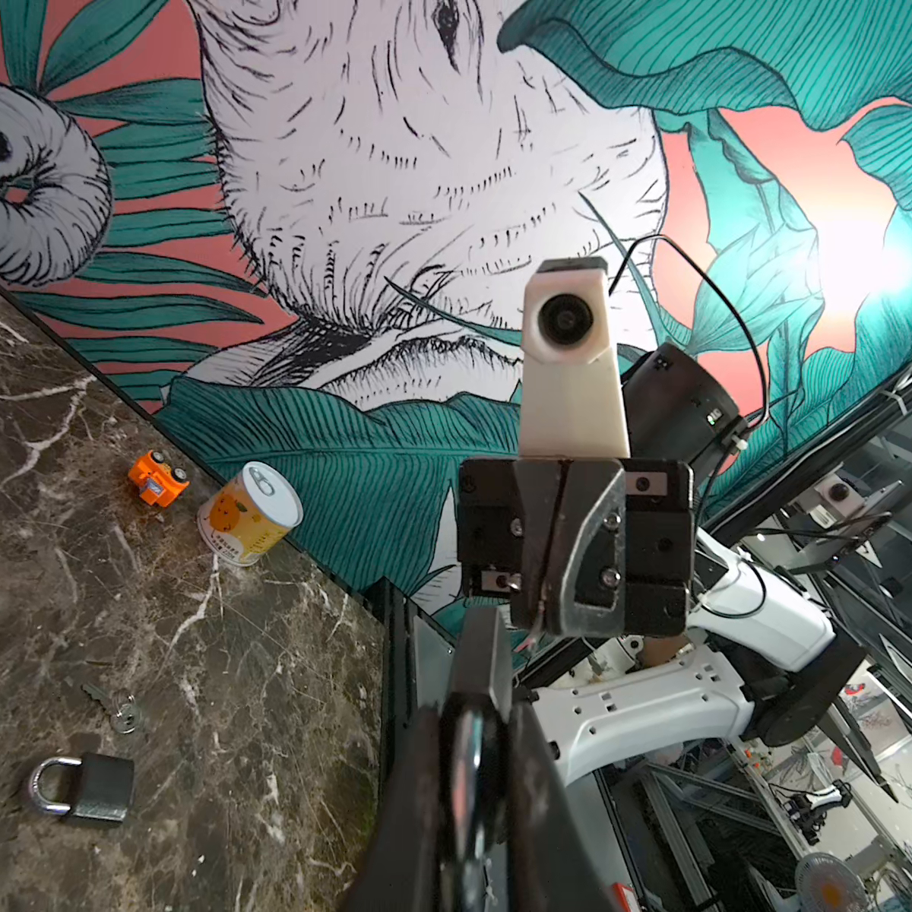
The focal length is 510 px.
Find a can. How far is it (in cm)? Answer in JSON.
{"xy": [248, 514], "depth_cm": 47.7}
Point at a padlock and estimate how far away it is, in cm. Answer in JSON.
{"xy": [105, 790], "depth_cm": 28.1}
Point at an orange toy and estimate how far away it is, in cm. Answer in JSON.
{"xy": [157, 477], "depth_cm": 44.9}
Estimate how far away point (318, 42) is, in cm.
50.2
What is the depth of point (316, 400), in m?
0.63
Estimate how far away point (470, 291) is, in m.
0.61
